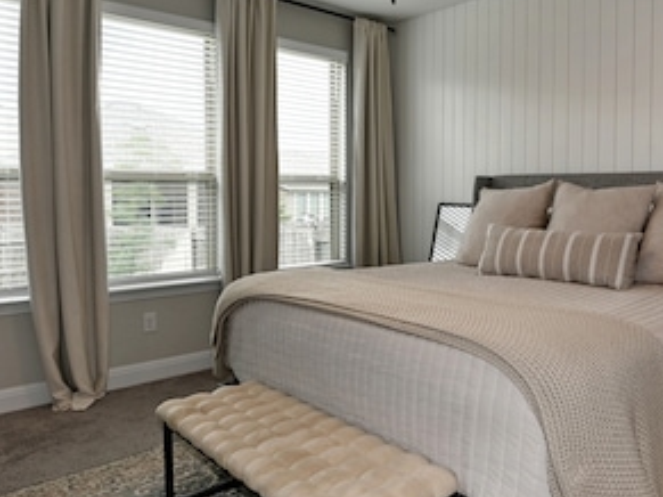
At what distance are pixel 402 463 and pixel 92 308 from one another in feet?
8.43

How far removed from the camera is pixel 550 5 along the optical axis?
362cm

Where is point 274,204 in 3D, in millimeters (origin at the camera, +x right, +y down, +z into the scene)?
(-341, -321, 4326)

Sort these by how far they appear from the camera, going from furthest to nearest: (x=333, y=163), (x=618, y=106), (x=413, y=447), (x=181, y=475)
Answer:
(x=333, y=163) > (x=618, y=106) > (x=181, y=475) > (x=413, y=447)

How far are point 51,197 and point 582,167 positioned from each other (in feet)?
9.89

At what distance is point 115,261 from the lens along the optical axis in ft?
13.2

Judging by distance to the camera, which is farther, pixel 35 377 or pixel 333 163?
pixel 333 163

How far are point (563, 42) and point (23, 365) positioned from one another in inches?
143

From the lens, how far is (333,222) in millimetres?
4910

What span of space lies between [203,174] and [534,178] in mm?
2195

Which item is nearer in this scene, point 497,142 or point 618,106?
point 618,106

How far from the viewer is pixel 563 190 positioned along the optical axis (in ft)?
10.4

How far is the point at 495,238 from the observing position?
3.09 metres

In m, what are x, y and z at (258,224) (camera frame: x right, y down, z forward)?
(-0.44, -0.18, 4.24)

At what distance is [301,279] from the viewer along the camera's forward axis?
8.89 feet

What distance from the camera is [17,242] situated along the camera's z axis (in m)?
3.73

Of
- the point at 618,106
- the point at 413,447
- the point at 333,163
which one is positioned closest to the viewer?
the point at 413,447

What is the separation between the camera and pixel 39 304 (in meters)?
3.61

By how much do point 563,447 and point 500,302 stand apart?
2.46 feet

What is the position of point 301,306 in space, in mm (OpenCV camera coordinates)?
(-81, 206, 2314)

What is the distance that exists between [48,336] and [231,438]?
2023 mm

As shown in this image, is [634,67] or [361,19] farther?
[361,19]

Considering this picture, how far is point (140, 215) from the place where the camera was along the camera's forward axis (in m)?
4.09
